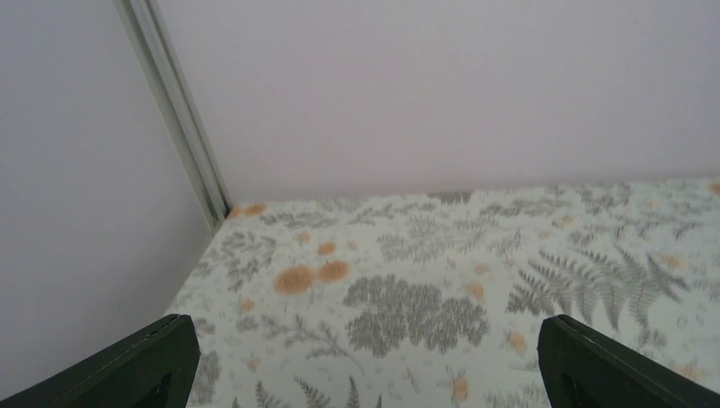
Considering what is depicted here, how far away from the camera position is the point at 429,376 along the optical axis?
0.272 m

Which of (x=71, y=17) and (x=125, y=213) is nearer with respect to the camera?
(x=71, y=17)

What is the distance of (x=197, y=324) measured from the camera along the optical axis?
1.120ft

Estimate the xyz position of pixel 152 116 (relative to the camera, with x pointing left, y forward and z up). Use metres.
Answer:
(0.241, 0.420, 0.099)

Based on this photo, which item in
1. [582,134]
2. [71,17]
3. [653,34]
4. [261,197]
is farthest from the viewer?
[261,197]

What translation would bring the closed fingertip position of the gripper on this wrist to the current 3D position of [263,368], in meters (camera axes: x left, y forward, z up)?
(0.081, 0.199, -0.099)

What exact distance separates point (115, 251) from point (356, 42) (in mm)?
329

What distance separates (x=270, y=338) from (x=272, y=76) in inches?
11.45

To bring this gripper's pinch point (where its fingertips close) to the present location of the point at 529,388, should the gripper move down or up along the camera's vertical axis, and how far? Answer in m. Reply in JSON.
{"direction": "down", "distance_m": 0.095}

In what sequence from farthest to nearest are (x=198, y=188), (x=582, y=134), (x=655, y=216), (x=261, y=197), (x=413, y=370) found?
1. (x=261, y=197)
2. (x=198, y=188)
3. (x=582, y=134)
4. (x=655, y=216)
5. (x=413, y=370)

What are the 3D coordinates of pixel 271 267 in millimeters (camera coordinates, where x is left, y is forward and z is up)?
(97, 396, -69)

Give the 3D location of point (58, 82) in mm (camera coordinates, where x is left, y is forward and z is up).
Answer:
(258, 309, 102)

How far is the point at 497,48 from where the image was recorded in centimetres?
38.9

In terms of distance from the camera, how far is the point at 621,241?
1.194 feet

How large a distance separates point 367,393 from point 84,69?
1.227 ft

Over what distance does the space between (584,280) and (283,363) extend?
27.3 centimetres

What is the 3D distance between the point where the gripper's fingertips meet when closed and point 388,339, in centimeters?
22.4

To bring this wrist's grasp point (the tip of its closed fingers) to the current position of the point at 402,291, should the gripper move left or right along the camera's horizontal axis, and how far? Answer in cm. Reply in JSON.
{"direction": "right", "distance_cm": 3.7}

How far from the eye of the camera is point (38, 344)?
287mm

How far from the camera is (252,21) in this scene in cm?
40.1

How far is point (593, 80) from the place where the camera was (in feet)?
1.299

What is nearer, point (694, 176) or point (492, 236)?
point (492, 236)

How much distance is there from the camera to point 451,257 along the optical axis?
377 mm

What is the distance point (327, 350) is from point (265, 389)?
0.055 meters

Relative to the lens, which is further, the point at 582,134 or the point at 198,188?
the point at 198,188

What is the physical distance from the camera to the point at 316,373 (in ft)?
0.935

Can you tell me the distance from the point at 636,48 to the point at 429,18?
8.47 inches
